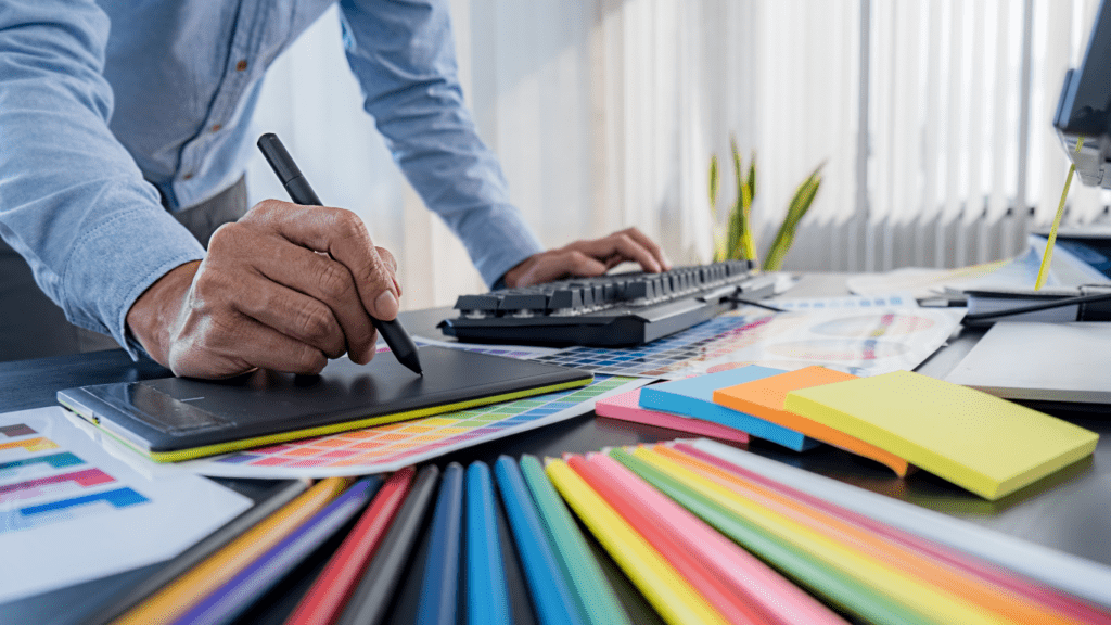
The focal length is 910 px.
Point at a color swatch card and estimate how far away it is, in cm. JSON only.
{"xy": [407, 436], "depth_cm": 35.1}
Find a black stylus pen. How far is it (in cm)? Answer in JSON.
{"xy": [311, 199], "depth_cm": 50.7}
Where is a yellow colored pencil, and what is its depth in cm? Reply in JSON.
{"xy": [232, 557], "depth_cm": 23.7}
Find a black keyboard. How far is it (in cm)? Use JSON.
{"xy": [605, 307], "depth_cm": 61.1}
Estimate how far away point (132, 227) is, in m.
0.53
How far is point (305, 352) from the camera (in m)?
0.45
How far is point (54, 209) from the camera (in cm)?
53.4
